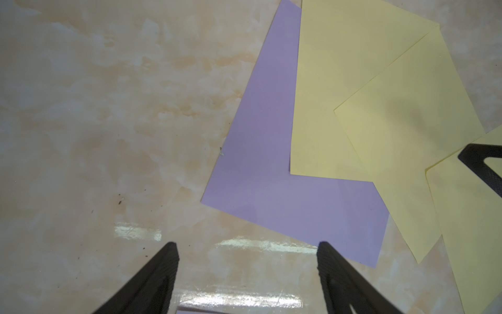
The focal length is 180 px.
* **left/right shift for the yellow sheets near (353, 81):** 11.2 cm to the right
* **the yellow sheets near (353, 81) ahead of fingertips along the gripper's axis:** 13.8 cm
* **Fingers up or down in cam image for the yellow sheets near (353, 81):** Up
